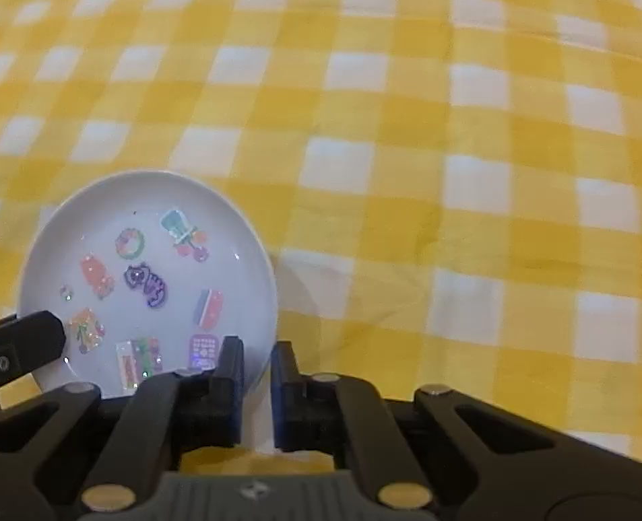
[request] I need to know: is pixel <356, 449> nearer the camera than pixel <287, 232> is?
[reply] yep
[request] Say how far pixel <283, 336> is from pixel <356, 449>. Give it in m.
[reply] 0.125 metres
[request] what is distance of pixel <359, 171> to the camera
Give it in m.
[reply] 0.220 metres
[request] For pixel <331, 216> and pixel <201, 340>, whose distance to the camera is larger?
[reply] pixel <331, 216>
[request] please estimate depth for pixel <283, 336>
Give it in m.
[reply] 0.196 metres
